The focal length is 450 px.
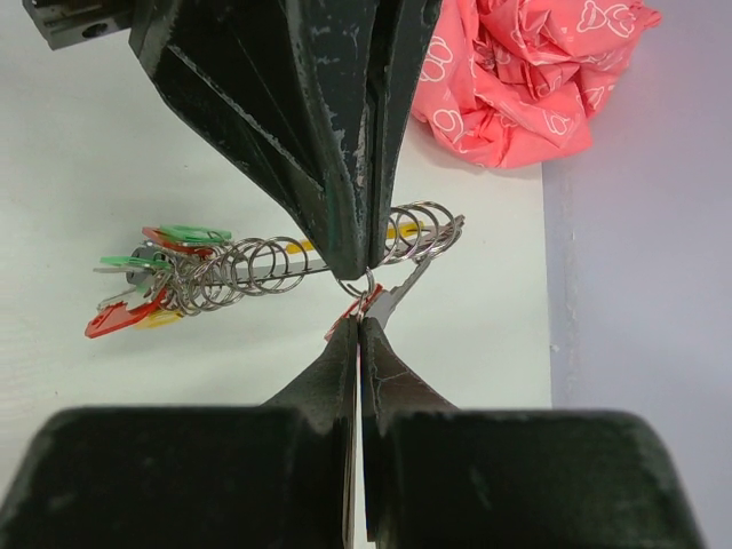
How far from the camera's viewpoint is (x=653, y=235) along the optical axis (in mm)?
556

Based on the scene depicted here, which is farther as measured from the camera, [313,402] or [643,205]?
[643,205]

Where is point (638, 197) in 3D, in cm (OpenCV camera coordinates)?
(34.9, -10.1, 56.6)

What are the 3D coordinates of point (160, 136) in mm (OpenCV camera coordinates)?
(-135, -92, 293)

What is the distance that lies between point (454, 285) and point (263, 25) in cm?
42.7

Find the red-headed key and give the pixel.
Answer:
(403,288)

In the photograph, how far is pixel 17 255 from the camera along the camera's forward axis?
0.243m

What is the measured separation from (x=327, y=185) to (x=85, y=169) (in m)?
0.224

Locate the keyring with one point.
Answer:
(235, 265)

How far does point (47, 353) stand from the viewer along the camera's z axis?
0.827 ft

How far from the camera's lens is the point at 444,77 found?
407mm

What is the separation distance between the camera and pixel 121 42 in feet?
0.910

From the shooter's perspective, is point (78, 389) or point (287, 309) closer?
point (78, 389)

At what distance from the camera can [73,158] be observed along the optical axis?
26.1 centimetres

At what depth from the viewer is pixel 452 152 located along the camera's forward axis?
0.495 metres

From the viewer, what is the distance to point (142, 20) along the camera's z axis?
98 mm

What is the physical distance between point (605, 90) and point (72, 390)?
0.639 meters

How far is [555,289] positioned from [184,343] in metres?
0.525

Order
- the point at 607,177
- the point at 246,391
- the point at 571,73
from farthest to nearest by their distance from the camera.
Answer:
the point at 607,177
the point at 571,73
the point at 246,391
